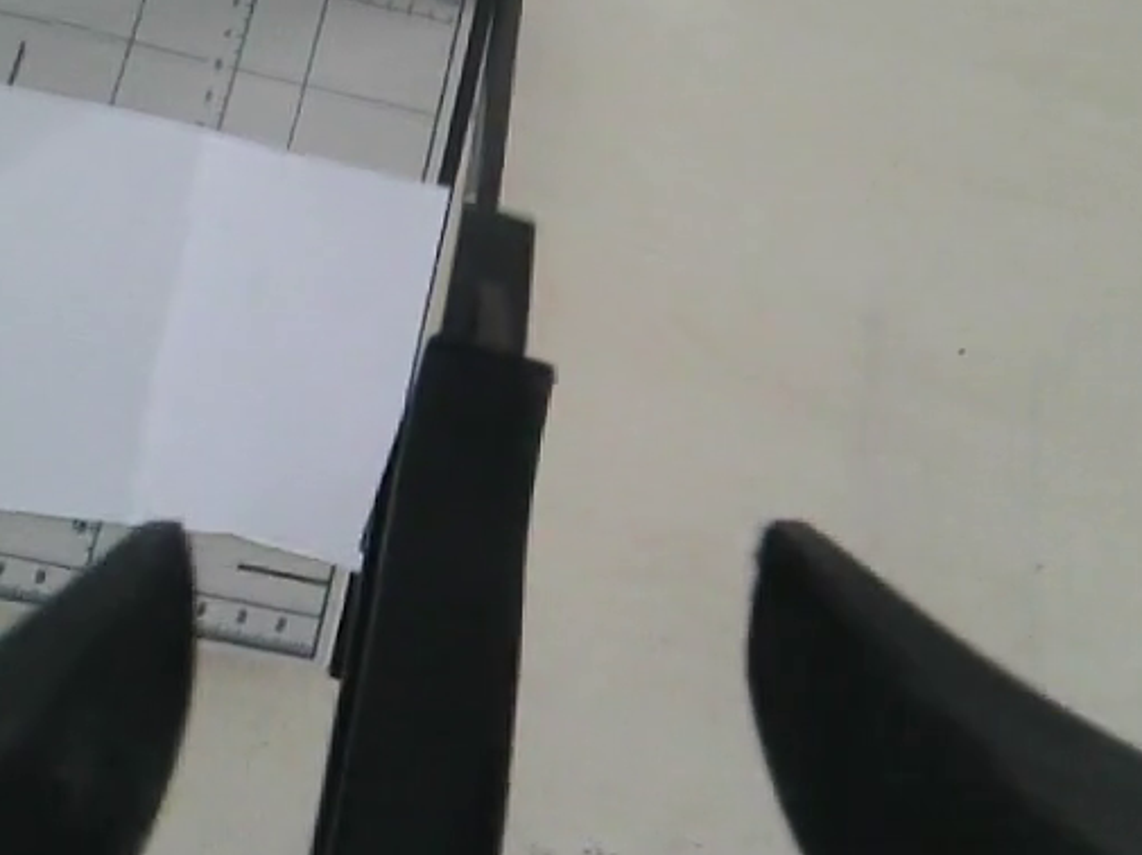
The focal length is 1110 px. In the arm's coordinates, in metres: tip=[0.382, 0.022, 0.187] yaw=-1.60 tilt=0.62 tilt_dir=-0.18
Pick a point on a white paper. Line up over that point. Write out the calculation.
White paper: at (41, 304)
Spot straight below the gripper: (463, 604)
Gap right in the image ≈ -0.093 m
Gap up in the image ≈ 0.075 m
Image right, in the arm's axes = (cos(yaw), sin(yaw)) = (cos(-1.60), sin(-1.60)) = (-0.029, -1.000)
Image up, in the arm's axes = (-sin(yaw), cos(yaw)) = (1.000, -0.029)
Move = gap right × image right + gap up × image up = -0.093 × (-0.029, -1.000) + 0.075 × (1.000, -0.029) = (0.078, 0.091) m
Target = tip + move = (0.382, 0.022) + (0.078, 0.091) = (0.460, 0.113) m
Length of the move = √(0.078² + 0.091²) = 0.120 m
Lined up before the move (within 0.02 m)? 0.120 ≥ 0.02, so no
